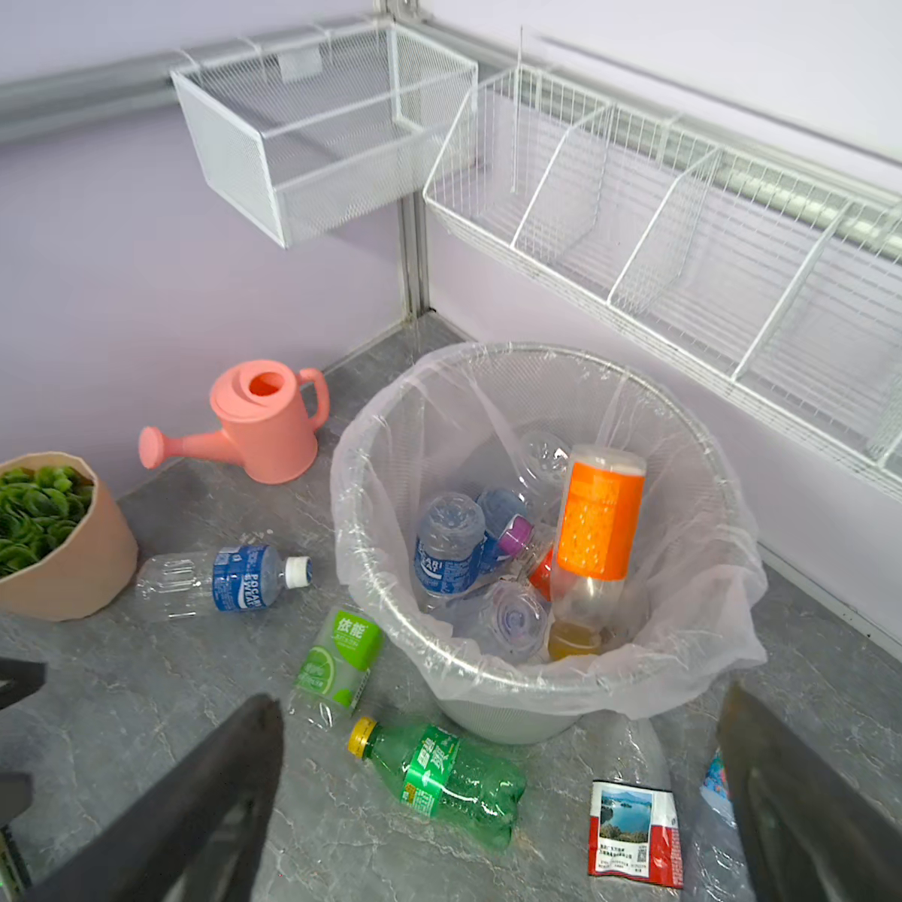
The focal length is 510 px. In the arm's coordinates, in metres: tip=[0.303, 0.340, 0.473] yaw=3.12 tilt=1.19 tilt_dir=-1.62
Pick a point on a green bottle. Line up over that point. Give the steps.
Green bottle: at (465, 787)
Where the gripper would land: (463, 876)
Offset right in the image ≈ -0.001 m
Offset up in the image ≈ 0.053 m
Image right, in the arm's axes = (cos(yaw), sin(yaw)) = (cos(3.12), sin(3.12)) = (-1.000, 0.022)
Image up, in the arm's axes = (-sin(yaw), cos(yaw)) = (-0.022, -1.000)
Move = offset right × image right + offset up × image up = -0.001 × (-1.000, 0.022) + 0.053 × (-0.022, -1.000) = (0.000, -0.053) m
Goal = tip + move = (0.303, 0.340) + (0.000, -0.053) = (0.303, 0.287) m
Distance to move = √(0.000² + (-0.053)²) = 0.053 m
Already lined up (within 0.02 m)? 0.053 ≥ 0.02, so no
